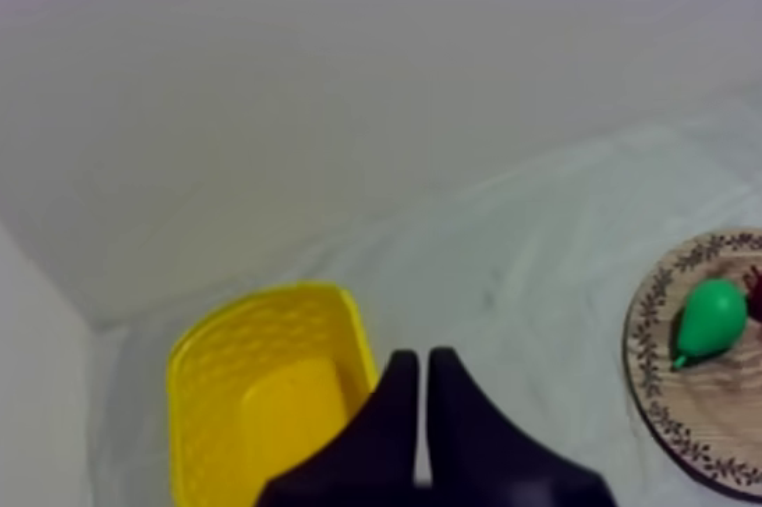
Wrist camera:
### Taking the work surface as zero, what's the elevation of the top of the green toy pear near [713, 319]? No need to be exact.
7 centimetres

